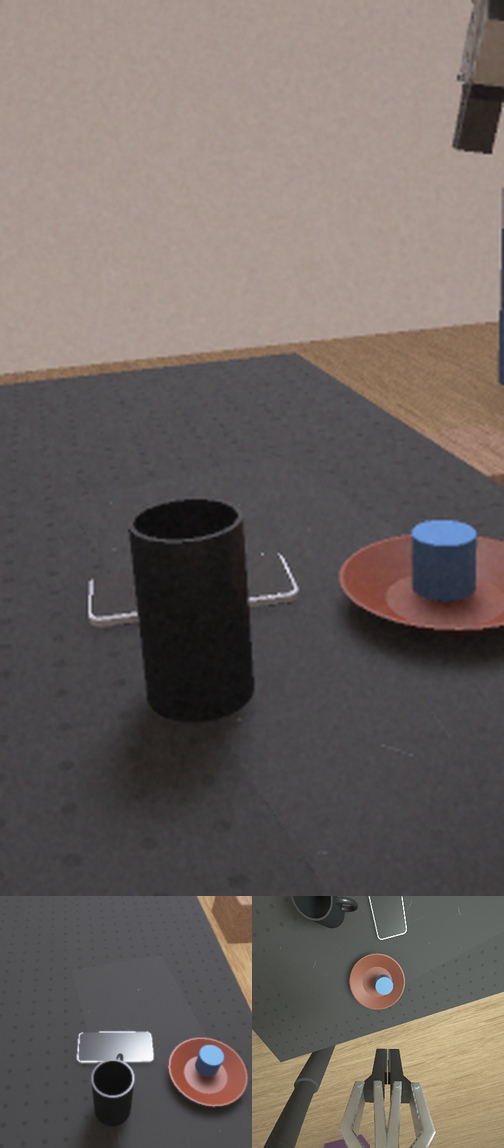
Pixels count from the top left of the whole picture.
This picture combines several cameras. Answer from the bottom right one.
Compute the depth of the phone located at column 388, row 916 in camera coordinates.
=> 35.0 centimeters.
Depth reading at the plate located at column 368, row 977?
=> 41.6 centimeters.
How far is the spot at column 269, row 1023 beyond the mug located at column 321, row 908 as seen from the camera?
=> 13.1 centimeters.
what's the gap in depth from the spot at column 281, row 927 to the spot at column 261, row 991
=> 6.8 centimeters.
